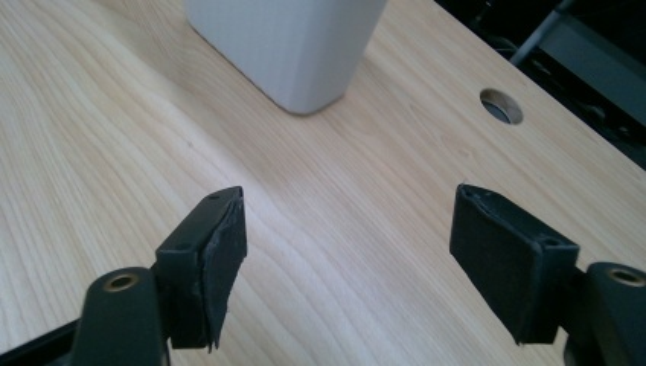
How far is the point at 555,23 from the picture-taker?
4.305 ft

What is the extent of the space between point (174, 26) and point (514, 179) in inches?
12.22

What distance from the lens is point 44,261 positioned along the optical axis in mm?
159

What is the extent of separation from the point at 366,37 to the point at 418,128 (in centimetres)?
9.3

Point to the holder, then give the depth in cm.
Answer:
[285,46], 20.5 cm

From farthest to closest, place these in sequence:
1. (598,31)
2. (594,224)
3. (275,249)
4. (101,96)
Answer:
(598,31) > (594,224) > (101,96) > (275,249)

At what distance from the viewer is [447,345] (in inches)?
7.50

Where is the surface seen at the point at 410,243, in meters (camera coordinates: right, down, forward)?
(0.059, 0.040, 0.220)

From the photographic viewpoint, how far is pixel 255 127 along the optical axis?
0.235 m

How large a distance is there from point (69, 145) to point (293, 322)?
164 millimetres

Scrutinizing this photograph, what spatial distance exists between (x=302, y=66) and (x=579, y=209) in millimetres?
266

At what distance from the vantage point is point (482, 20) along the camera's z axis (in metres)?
1.821

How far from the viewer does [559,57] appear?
137.5 centimetres

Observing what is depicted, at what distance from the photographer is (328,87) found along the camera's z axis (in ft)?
0.772

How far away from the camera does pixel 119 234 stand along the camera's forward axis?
175 mm

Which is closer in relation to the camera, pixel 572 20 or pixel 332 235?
pixel 332 235

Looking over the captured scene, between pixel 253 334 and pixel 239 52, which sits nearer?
pixel 253 334

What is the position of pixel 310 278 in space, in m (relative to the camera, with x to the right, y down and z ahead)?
(-0.007, 0.055, 0.190)
